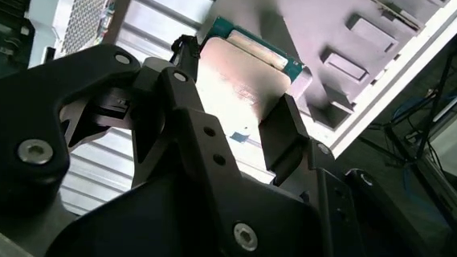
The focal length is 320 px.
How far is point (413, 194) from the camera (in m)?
1.63
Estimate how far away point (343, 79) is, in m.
0.40
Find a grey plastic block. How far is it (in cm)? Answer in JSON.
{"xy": [360, 26], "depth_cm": 34.9}
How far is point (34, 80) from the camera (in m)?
0.08
